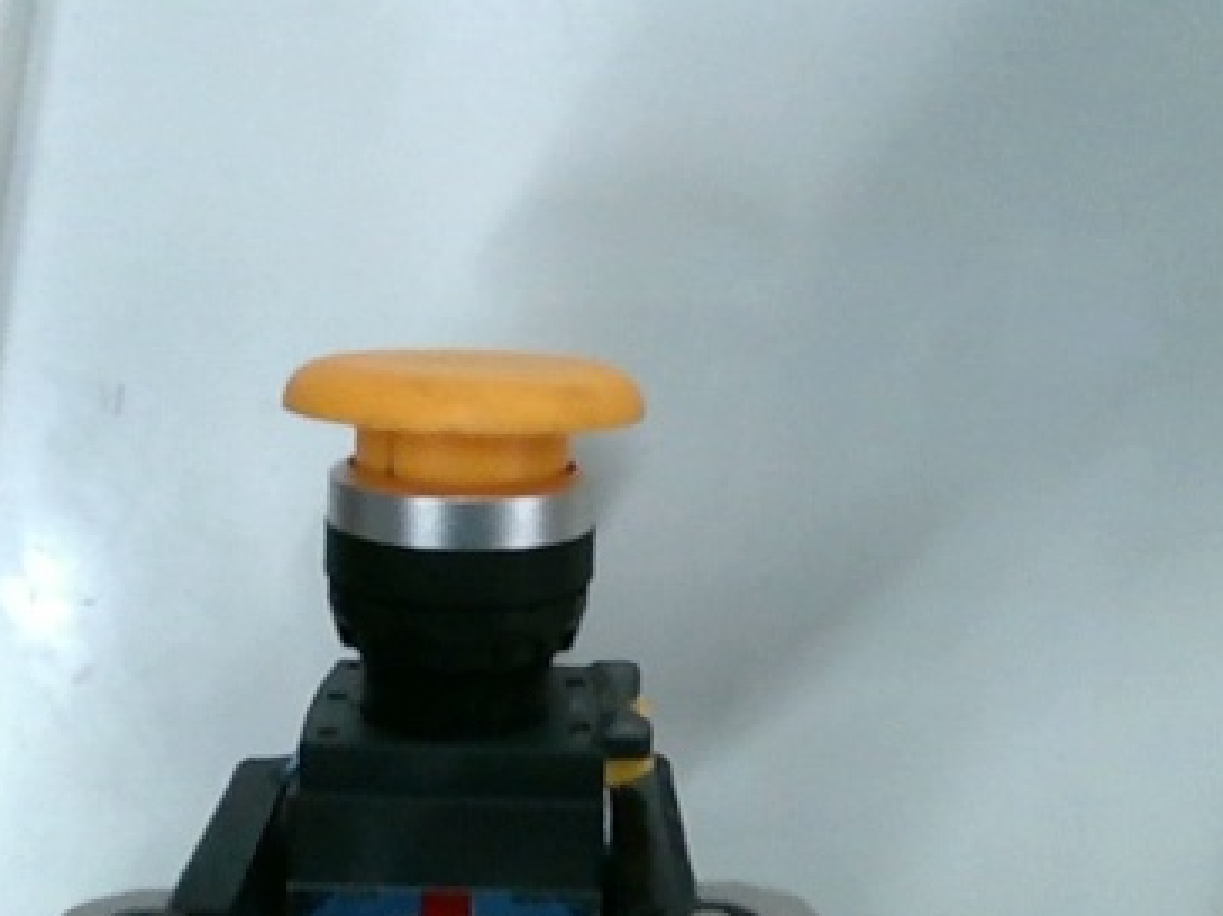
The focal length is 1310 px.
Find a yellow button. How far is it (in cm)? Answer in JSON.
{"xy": [449, 419], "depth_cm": 13.7}
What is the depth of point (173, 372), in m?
0.202
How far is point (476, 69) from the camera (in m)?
0.195
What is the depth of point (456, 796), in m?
0.134
